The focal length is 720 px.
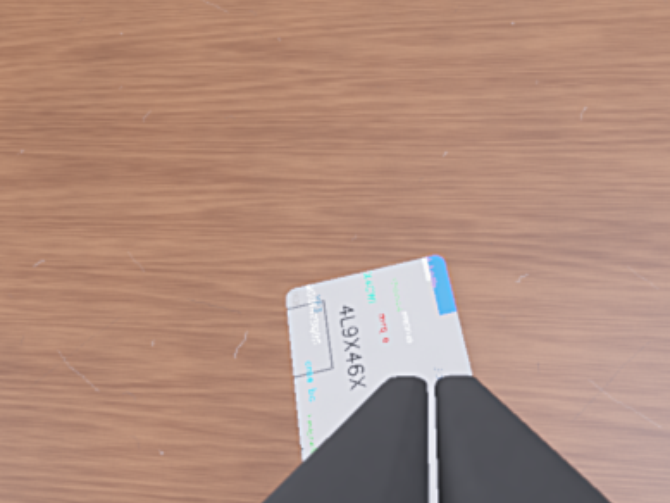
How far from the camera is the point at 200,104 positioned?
0.985 ft

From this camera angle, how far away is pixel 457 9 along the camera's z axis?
0.295 m

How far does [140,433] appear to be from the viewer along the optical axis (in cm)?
23.4

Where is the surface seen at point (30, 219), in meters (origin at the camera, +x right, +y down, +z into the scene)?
(-0.114, -0.013, 0.289)

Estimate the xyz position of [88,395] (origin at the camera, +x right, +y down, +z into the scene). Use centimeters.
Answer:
(-7.8, 4.6, 24.5)

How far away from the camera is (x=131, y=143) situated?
11.71 inches

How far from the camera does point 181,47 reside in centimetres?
32.0

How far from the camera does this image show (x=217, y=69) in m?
0.308

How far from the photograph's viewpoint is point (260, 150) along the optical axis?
0.281 meters

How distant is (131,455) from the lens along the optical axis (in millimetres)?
231

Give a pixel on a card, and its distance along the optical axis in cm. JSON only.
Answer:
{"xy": [372, 345], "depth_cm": 22.8}
